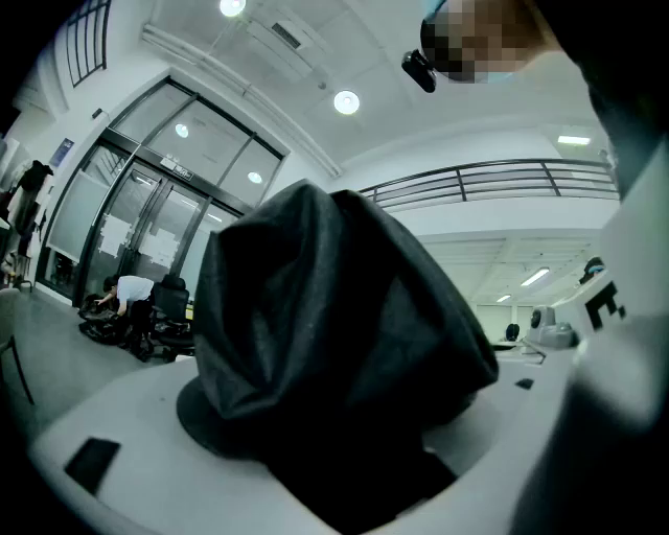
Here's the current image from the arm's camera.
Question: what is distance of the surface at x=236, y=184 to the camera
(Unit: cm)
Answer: 254.3 cm.

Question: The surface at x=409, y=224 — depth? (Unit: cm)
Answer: 196.0 cm.

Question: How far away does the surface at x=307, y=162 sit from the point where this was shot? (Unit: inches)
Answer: 138.2 in.

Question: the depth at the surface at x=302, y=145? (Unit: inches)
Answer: 123.8 in.

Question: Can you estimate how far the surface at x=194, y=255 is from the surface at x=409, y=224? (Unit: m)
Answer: 3.299 m.

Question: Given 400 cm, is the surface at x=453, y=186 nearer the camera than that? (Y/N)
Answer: Y.

